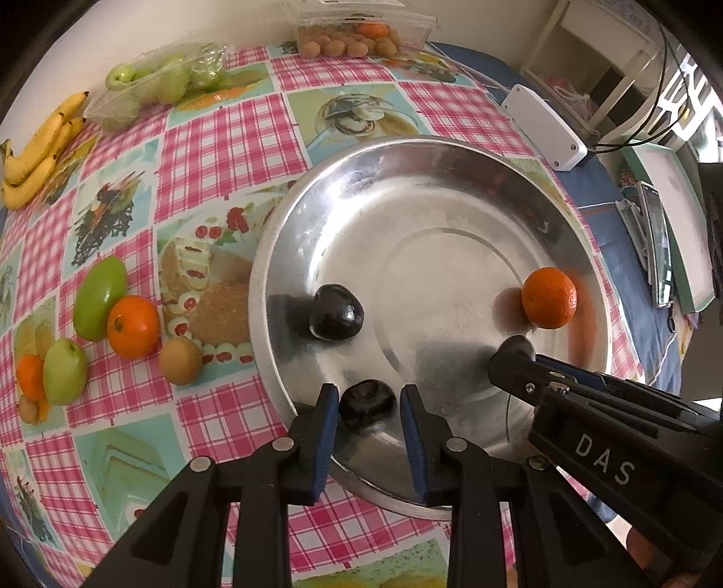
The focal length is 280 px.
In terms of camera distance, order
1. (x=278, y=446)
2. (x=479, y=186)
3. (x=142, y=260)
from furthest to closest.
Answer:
(x=479, y=186) → (x=142, y=260) → (x=278, y=446)

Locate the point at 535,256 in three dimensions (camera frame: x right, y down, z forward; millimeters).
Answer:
(130, -47, 182)

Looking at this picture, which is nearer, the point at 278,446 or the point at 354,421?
the point at 278,446

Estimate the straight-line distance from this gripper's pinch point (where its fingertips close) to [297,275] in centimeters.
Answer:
6.9

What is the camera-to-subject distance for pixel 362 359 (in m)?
0.149

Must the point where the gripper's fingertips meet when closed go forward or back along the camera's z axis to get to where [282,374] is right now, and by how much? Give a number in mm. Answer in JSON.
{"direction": "back", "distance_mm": 18}

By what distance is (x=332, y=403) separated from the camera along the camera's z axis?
0.335ft

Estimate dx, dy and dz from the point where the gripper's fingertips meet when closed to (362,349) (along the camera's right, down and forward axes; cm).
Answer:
(-0.2, -1.8, 2.0)

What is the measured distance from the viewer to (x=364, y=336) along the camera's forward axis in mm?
152

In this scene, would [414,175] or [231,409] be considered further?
[414,175]

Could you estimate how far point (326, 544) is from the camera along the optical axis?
0.118m

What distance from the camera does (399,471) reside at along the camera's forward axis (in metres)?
0.123

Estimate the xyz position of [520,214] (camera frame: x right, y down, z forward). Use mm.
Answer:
(120, -81, 181)

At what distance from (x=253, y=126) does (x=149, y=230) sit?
12.1cm

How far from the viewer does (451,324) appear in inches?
6.38

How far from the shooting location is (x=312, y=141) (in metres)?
0.184

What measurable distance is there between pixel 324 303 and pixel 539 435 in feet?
0.350

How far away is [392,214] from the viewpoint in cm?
17.2

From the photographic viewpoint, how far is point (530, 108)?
0.685 feet

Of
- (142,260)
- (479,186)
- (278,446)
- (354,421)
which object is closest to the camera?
(278,446)

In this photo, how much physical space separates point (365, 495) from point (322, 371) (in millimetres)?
66

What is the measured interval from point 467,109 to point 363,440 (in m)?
0.323

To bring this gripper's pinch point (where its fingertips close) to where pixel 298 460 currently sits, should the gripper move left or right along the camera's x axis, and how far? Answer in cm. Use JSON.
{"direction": "left", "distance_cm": 2.0}

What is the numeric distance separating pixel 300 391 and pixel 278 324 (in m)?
0.032

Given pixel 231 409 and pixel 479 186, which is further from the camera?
pixel 479 186

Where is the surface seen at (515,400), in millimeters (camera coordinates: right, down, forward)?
(96, 53, 154)

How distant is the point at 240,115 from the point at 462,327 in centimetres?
25.8
